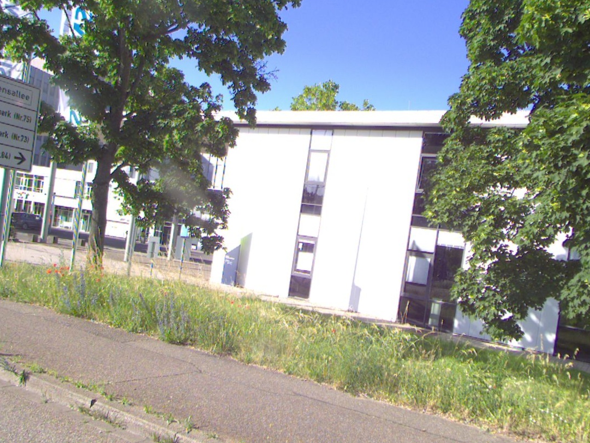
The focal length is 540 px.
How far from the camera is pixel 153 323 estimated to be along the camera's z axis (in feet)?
26.9

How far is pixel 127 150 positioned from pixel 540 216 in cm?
1148

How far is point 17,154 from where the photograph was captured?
38.4 ft

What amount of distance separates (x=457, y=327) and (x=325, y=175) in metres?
8.63

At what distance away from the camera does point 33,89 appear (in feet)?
39.1

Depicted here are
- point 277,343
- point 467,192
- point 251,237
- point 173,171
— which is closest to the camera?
point 277,343

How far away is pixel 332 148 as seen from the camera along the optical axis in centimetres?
2438

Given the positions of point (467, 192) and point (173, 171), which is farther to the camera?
point (173, 171)

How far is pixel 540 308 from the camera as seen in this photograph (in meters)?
9.39

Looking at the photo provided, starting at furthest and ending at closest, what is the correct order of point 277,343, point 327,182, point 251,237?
point 251,237
point 327,182
point 277,343

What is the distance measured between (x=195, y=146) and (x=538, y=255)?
8.84 meters

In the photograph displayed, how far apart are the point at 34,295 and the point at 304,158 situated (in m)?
16.7

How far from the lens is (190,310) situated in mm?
8523

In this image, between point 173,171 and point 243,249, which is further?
point 243,249

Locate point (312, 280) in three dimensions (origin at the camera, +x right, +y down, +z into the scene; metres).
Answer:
(0.79, 2.57, 24.10)

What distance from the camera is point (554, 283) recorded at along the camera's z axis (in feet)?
29.3

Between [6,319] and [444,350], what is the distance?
1207 centimetres

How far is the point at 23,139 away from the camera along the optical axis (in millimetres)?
11792

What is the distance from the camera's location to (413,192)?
72.6 feet

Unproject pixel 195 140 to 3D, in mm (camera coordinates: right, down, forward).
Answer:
(-2597, -2042, 14375)

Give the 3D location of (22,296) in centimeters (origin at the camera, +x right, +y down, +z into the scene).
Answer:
(-510, 137, 1013)

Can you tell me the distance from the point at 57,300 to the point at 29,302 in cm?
61

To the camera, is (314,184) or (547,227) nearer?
(547,227)
